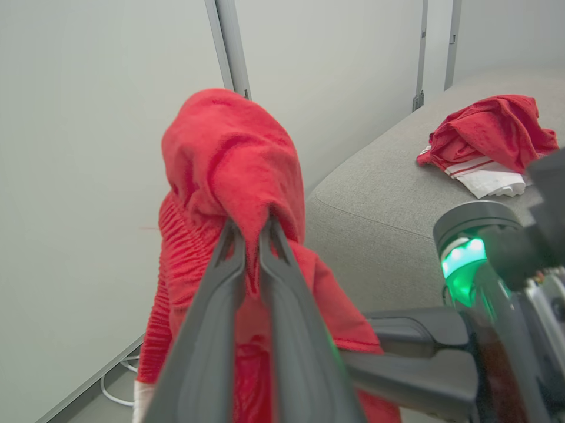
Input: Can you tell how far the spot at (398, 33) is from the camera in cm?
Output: 113.8 cm.
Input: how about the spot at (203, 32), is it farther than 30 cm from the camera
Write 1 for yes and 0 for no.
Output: 1
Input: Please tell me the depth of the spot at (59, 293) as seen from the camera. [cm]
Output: 48.7 cm.
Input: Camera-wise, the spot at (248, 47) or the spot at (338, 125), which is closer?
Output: The spot at (248, 47).
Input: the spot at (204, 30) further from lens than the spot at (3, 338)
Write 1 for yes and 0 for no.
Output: 1
